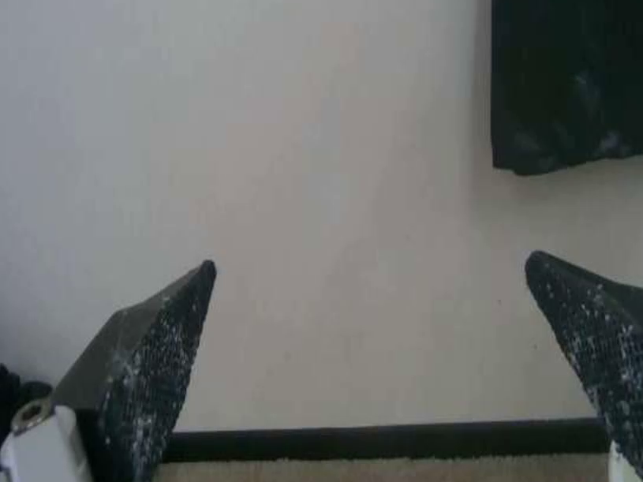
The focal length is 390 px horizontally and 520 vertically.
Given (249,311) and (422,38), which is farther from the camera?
(249,311)

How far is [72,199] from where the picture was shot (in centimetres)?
59.0

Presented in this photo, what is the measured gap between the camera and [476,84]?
465 mm

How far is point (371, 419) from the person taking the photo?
2.241 feet

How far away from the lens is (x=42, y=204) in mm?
600

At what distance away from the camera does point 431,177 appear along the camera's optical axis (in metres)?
0.515

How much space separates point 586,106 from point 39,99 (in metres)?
0.692

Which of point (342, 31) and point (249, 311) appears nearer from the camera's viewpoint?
point (342, 31)

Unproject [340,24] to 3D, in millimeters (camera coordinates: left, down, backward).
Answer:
(-24, -194, -459)

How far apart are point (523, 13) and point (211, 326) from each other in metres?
0.547

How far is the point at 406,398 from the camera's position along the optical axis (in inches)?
25.86

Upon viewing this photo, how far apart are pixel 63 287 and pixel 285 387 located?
387mm

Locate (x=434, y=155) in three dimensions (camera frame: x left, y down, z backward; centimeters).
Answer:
(-15.0, -8.5, -50.4)

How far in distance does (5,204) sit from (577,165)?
802 mm

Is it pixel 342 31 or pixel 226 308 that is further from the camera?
pixel 226 308

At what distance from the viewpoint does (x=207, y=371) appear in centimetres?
68.7

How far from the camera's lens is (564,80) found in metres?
0.409

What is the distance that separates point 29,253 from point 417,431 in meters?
0.678

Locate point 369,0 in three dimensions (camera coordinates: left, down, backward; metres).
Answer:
(-0.057, -0.210, -0.445)

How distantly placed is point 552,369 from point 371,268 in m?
0.321

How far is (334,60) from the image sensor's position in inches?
18.71
